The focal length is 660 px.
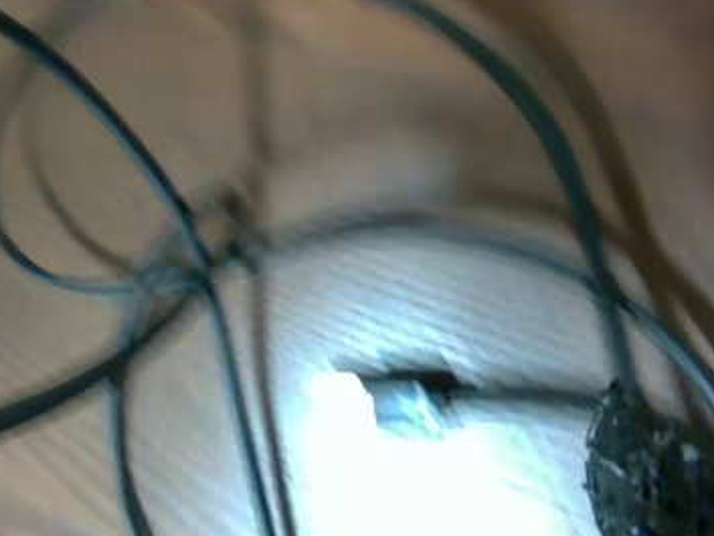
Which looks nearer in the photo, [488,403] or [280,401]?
[488,403]

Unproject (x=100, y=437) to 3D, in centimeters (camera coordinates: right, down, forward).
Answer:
(-9.2, 6.2, 22.7)

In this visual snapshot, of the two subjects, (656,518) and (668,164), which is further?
(668,164)

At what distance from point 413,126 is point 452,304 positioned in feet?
0.151

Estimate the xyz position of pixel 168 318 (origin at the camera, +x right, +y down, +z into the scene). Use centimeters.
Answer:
(-6.1, 1.7, 20.8)

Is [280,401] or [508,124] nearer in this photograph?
[508,124]

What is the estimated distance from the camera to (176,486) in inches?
8.48

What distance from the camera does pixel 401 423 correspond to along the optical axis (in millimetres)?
181

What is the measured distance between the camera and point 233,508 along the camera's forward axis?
8.13 inches

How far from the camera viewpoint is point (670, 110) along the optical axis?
0.489 feet

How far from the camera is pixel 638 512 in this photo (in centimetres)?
8.5

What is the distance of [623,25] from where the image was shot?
0.492ft

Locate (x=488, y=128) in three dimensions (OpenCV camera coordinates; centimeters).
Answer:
(3.0, -3.3, 16.3)

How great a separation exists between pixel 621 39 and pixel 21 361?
0.736 feet

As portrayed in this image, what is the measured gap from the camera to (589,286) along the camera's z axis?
0.523 feet

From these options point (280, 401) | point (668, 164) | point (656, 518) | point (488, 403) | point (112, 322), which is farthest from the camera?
point (112, 322)

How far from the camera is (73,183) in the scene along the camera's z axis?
0.714 ft

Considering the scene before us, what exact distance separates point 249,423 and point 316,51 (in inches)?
4.38

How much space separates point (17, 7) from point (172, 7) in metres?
0.074

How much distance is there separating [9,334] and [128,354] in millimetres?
63

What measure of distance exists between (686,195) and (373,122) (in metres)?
0.072

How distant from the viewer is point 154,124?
0.201 m

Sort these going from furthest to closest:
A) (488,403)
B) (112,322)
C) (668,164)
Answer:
(112,322) → (488,403) → (668,164)
